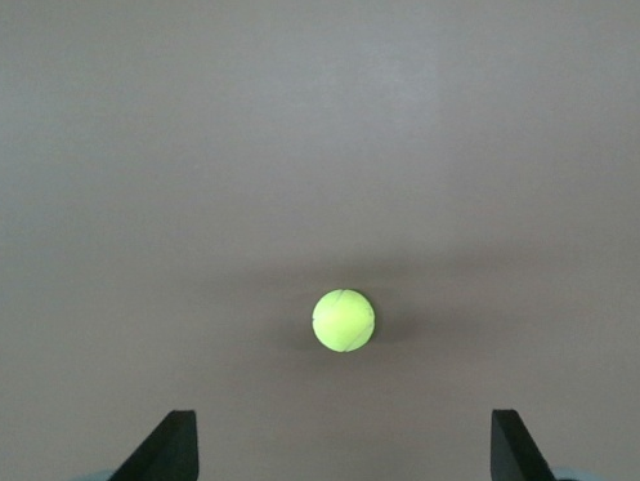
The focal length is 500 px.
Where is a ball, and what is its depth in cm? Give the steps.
Position in the image: (344, 320)
Endpoints: (312, 321), (376, 321)
Apparent size = 376 - 312 = 64 px
Actual size ~ 6.7 cm
Depth = focal length * actual size / apparent size = 500 * 6.7 / 64 = 52.3 cm
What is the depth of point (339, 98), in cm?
51.4
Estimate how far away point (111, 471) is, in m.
0.58
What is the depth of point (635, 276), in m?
0.54
